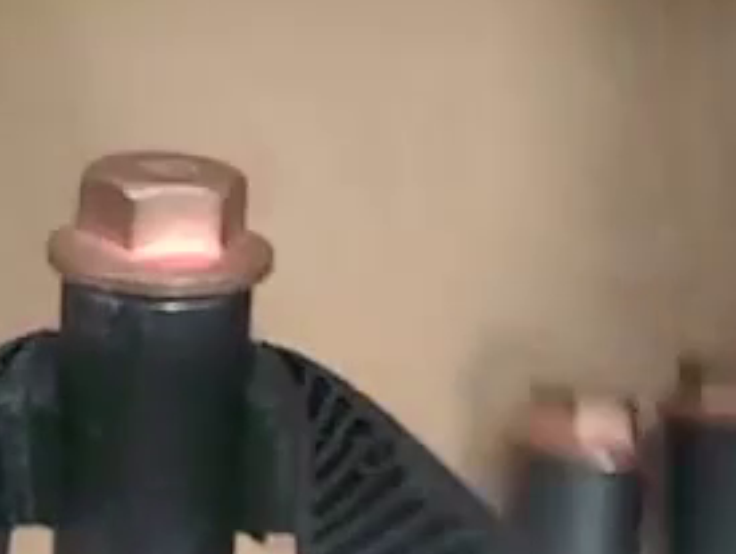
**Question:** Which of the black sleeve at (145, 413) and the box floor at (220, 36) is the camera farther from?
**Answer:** box floor

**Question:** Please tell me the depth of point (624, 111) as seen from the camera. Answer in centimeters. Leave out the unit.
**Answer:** 18.9

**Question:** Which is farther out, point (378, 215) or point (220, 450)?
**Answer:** point (378, 215)

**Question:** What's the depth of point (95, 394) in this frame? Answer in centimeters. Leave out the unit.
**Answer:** 11.5

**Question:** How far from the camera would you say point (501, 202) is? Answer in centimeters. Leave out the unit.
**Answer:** 19.0

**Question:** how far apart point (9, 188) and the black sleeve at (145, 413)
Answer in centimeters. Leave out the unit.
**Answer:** 9.8

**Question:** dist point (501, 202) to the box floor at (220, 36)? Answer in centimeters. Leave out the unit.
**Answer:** 5.7

